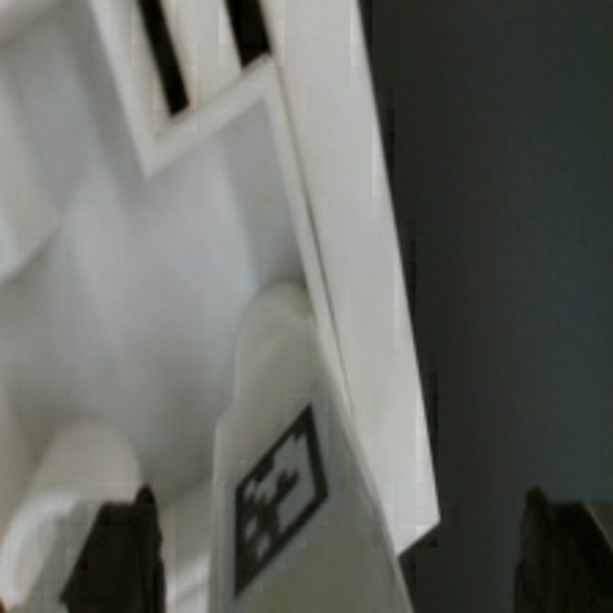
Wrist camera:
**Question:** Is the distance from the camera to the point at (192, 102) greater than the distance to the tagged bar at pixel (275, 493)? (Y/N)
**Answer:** Y

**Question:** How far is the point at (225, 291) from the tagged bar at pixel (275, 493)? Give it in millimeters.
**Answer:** about 63 mm

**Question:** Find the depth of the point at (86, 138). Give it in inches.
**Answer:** about 4.9 in

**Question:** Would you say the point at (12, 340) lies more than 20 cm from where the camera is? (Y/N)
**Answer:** N

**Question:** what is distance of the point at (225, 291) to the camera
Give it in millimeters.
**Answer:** about 140 mm

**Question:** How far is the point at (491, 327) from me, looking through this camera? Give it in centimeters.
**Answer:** about 15.9 cm

